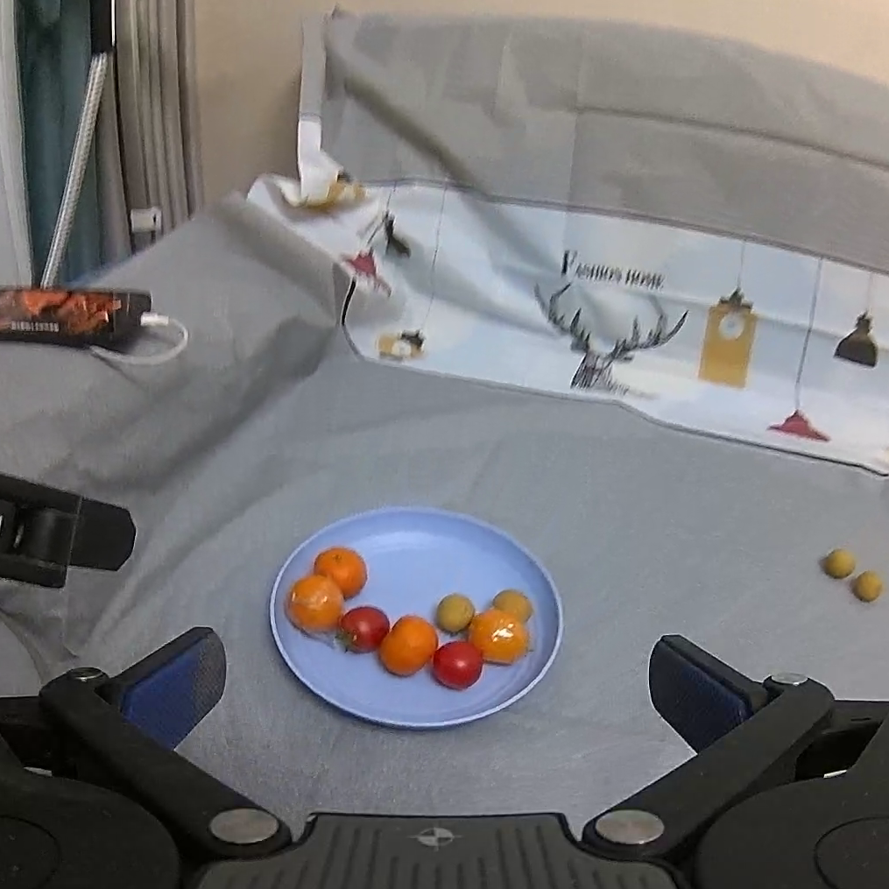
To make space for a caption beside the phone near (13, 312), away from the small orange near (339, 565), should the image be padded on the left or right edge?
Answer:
left
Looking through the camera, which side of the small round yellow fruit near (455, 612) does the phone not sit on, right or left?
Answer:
right
